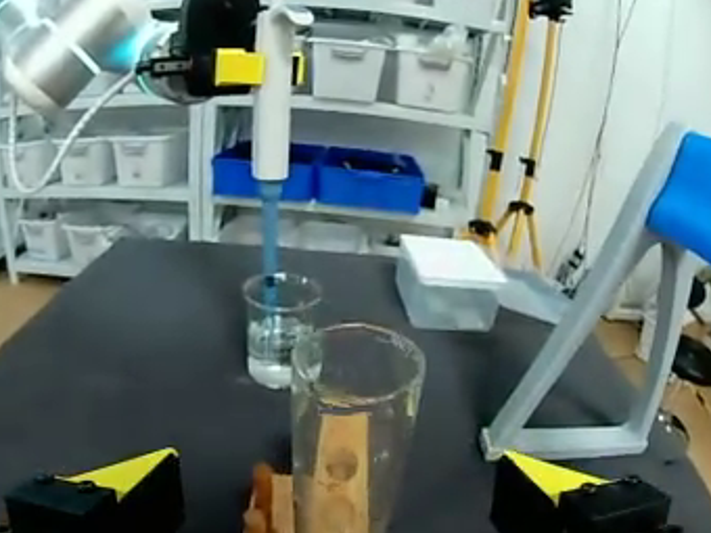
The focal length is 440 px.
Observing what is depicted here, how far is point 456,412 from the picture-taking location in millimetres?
359

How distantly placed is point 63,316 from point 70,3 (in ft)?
1.16

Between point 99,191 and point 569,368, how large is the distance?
196.8 centimetres

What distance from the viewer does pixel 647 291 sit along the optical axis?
250.0cm

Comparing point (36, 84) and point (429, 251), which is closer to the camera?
point (36, 84)

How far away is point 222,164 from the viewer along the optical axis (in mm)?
1645

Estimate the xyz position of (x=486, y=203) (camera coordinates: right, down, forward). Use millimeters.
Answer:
(517, -253, 1690)

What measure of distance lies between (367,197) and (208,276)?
1.21 meters

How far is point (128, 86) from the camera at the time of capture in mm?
1624

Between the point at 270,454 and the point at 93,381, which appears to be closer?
the point at 270,454

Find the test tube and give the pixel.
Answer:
[350,483]

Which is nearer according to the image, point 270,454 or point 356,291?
point 270,454

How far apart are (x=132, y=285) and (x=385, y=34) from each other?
185.6 cm

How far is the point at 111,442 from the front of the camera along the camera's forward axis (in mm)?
276

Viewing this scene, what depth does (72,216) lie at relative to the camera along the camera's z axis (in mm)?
1946

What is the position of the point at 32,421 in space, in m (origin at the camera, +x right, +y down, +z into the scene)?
(-0.264, 0.121, 0.273)

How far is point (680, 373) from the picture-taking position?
124.8 centimetres

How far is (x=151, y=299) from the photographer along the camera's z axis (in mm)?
479
